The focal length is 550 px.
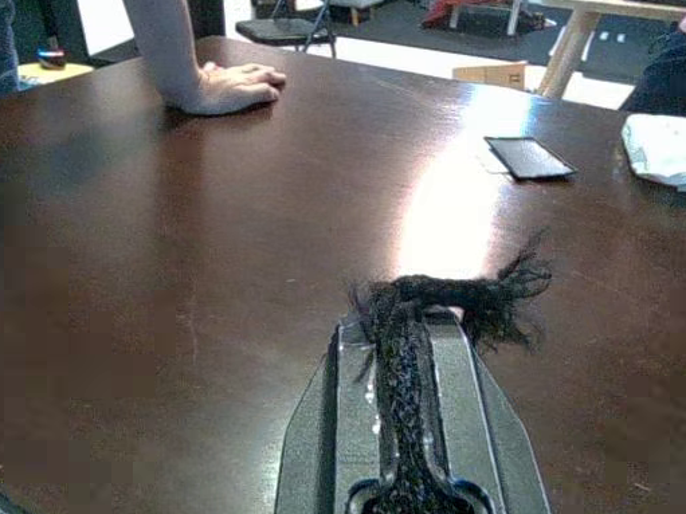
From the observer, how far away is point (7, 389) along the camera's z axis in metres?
0.246

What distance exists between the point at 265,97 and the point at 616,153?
0.369m

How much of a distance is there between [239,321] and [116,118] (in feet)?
1.142

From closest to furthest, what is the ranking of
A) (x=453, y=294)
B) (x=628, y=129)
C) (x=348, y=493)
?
1. (x=348, y=493)
2. (x=453, y=294)
3. (x=628, y=129)

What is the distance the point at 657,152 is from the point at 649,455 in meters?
0.329

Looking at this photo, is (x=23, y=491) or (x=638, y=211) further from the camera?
(x=638, y=211)

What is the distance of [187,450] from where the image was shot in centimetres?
22.6

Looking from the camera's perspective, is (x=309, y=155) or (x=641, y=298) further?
(x=309, y=155)

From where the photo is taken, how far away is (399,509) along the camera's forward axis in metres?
0.066

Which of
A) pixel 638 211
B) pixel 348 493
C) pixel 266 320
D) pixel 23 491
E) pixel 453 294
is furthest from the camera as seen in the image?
pixel 638 211

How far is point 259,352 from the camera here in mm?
278

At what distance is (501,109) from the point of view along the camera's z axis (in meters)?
0.619

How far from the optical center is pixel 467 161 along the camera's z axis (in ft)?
1.635

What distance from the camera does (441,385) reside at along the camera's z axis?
0.080m

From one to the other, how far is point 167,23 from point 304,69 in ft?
0.793

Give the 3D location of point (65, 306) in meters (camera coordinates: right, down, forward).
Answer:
(-0.154, 0.028, 0.297)

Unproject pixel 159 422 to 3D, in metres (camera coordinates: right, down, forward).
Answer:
(-0.081, 0.072, 0.237)

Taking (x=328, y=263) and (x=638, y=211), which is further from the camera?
(x=638, y=211)

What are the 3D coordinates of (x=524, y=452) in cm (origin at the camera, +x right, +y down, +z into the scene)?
(2.4, 2.6, 7.2)

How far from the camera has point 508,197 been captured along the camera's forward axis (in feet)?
1.461

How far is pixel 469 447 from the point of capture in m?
0.071

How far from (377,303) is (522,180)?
16.27 inches

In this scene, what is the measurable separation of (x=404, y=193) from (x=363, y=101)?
0.225m
